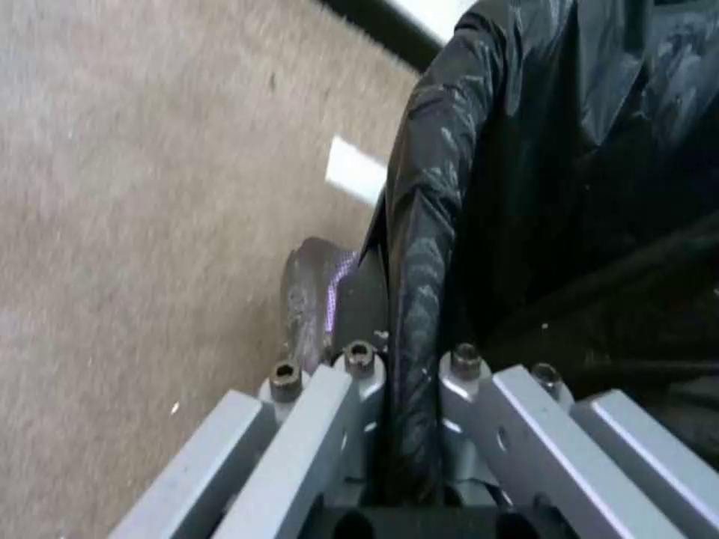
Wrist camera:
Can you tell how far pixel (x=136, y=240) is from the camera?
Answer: 33.6 centimetres
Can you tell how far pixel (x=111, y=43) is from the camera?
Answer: 36.7 centimetres
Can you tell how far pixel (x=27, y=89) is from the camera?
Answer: 32.5 centimetres
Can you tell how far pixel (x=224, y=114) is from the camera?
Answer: 40.2 centimetres
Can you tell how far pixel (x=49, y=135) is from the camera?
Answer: 32.4 centimetres
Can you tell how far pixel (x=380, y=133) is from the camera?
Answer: 49.6 centimetres
